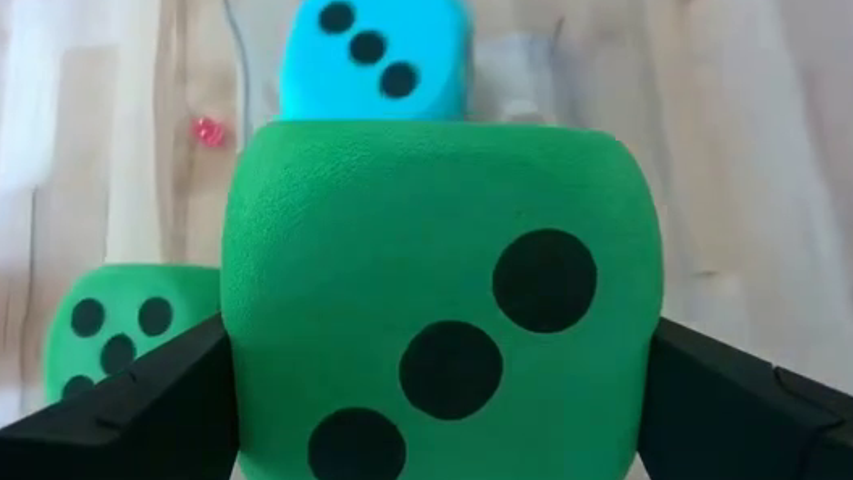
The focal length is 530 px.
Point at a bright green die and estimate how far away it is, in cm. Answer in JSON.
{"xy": [133, 304], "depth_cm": 22.3}
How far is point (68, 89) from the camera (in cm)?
35.3
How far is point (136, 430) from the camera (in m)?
0.060
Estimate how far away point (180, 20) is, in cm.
34.9
